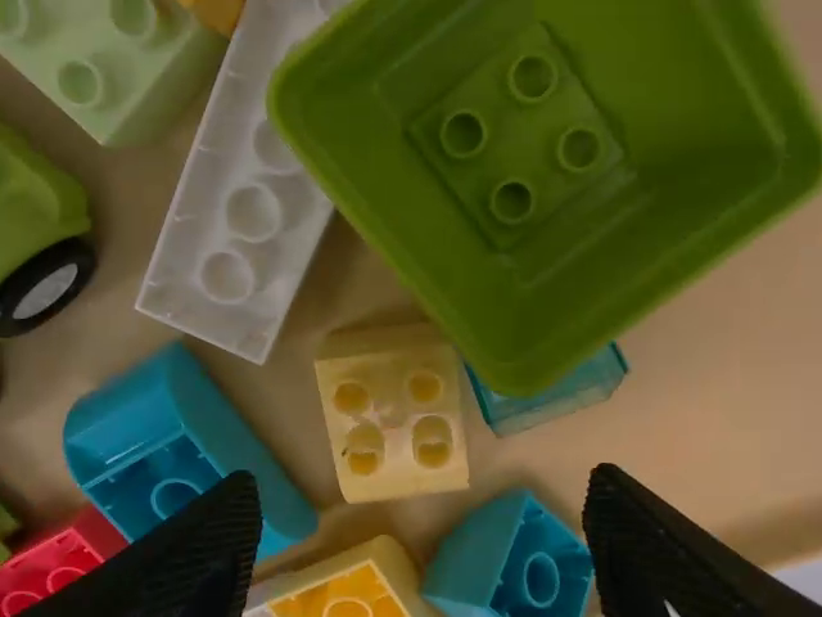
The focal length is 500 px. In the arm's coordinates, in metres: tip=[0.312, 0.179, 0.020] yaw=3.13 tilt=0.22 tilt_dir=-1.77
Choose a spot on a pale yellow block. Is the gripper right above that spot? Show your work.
Pale yellow block: pixel (394, 431)
Going straight down, the gripper lands at: (419, 433)
Error right in the image ≈ -0.006 m
Error up in the image ≈ 0.001 m
Image right, in the arm's axes = (cos(yaw), sin(yaw)) = (cos(3.13), sin(3.13)) = (-1.000, 0.012)
Image up, in the arm's axes = (-sin(yaw), cos(yaw)) = (-0.012, -1.000)
Move = error right * image right + error up * image up = -0.006 * (-1.000, 0.012) + 0.001 * (-0.012, -1.000) = (0.006, -0.001) m
New position = tip + move = (0.312, 0.179) + (0.006, -0.001) = (0.318, 0.178) m
Distance to move = sqrt(0.006^2 + (-0.001)^2) = 0.006 m
Lined up (within 0.02 m)? 0.006 < 0.02, so yes
